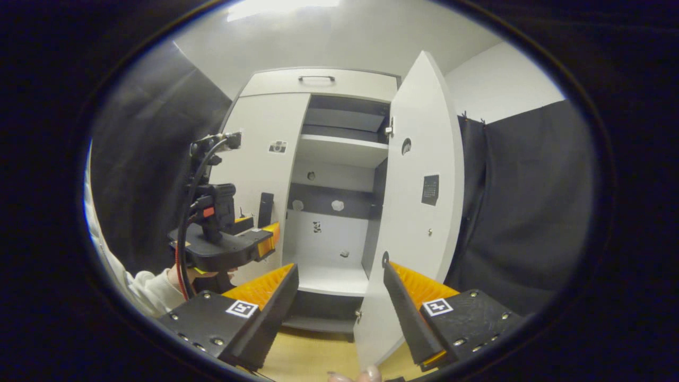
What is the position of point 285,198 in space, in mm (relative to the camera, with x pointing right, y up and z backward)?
(-126, -9, -361)

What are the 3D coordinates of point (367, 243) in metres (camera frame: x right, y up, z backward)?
(0.094, -0.194, -0.574)

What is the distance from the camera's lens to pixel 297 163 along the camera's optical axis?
2.201 ft

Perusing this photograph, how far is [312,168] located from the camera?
668mm

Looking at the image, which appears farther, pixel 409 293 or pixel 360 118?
pixel 360 118

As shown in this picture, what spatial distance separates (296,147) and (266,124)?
124mm

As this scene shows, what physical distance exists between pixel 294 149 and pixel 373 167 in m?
0.342

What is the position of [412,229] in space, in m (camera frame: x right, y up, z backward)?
(0.098, -0.054, -0.214)

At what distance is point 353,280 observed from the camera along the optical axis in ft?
1.463

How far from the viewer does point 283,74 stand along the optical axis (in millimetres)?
401

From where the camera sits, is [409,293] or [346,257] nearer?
[409,293]

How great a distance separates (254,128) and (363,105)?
0.319 meters

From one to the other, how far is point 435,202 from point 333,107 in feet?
1.505

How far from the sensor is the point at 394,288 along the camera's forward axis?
109 mm

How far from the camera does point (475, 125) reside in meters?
0.773

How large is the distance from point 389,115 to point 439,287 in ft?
1.713

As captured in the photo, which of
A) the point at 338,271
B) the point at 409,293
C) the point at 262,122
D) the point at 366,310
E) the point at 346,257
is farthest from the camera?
the point at 346,257

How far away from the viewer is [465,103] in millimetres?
834

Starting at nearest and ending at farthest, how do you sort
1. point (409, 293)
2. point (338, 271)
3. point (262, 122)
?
1. point (409, 293)
2. point (262, 122)
3. point (338, 271)

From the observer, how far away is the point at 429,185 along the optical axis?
18.7 centimetres

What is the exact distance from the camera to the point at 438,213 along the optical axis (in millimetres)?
160

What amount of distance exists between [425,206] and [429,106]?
0.161m

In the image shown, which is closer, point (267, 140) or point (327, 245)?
point (267, 140)
